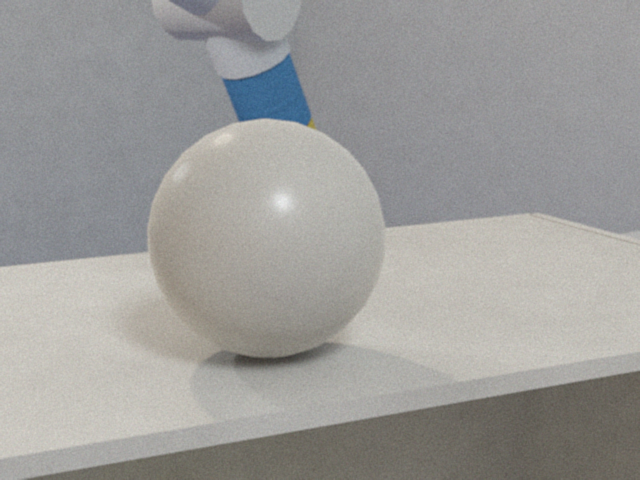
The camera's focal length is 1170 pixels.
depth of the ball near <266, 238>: 1.0 feet.
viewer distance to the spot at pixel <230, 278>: 1.0 feet.
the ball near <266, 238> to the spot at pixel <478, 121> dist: 10.1 feet.
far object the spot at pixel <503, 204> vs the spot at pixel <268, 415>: The spot at pixel <503, 204>.
